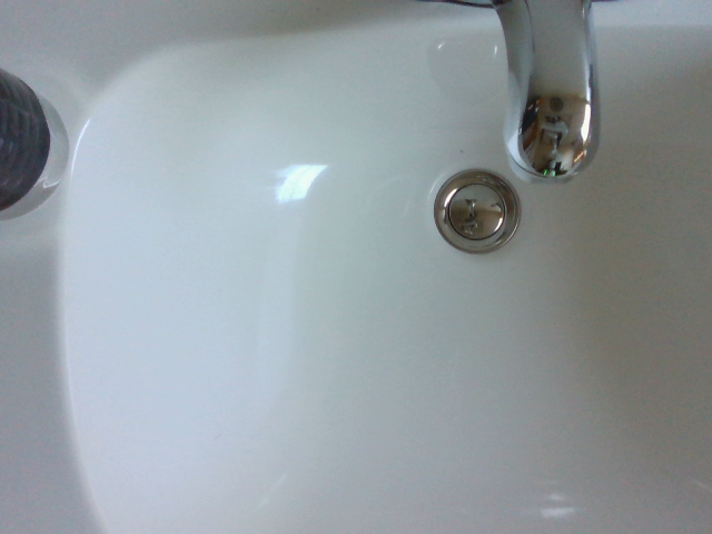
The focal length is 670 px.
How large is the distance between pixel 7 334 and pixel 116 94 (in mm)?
117

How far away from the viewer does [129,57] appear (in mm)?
303

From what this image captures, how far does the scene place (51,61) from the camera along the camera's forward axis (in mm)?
304

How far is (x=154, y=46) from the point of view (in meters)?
0.30

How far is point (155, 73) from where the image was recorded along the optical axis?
304 mm

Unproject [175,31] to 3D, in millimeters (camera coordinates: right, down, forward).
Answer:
(-81, -102, 303)

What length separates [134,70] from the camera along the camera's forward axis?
30.4 cm

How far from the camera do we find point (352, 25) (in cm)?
30.2

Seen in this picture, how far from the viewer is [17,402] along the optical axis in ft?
0.98

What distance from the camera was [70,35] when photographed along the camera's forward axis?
304 mm

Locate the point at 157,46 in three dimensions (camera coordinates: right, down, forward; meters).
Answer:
(-0.089, -0.096, 0.303)

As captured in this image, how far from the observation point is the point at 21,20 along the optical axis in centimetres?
30.5

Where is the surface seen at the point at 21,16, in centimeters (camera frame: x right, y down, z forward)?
(-15.0, -11.0, 30.5)

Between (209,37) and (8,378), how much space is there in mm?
176
